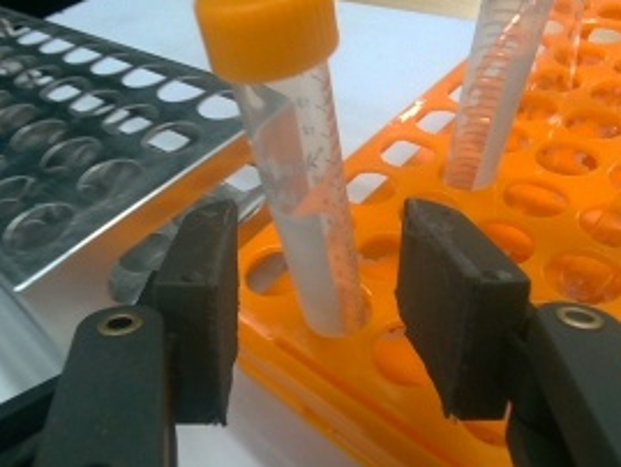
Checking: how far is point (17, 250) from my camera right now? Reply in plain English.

Close to 0.13m.

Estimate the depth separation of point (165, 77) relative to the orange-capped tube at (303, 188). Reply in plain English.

Roughly 0.10m farther from the camera.

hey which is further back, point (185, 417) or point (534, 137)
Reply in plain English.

Point (534, 137), by depth.

